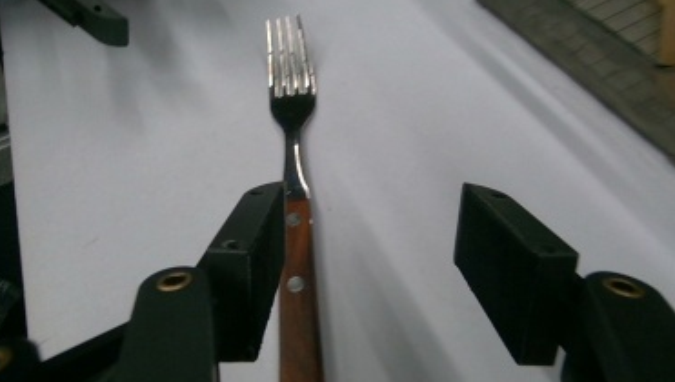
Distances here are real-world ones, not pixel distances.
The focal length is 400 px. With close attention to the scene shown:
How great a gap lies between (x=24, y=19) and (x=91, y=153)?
0.496ft

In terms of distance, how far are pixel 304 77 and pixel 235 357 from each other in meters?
0.167

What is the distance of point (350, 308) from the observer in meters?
0.150

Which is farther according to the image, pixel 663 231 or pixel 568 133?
pixel 568 133

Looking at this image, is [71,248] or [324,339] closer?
[324,339]

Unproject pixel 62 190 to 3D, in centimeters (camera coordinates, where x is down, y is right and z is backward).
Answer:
(0.0, -13.6, -19.3)

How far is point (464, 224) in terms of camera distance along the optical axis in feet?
0.319

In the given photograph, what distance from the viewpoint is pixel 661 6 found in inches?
5.58

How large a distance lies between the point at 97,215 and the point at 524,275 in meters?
0.183

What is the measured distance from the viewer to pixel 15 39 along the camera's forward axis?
25.9 cm

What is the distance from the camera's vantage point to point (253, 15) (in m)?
0.244

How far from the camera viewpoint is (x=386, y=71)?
0.208m

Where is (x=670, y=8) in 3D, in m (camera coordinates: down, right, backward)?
(-0.065, 0.118, -0.139)

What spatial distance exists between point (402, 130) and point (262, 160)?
0.224 feet

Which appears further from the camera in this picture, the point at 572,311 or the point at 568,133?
the point at 568,133

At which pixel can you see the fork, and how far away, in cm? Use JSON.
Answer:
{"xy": [295, 171], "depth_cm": 18.1}

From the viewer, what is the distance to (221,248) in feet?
0.235

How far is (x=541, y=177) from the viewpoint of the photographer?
169 mm
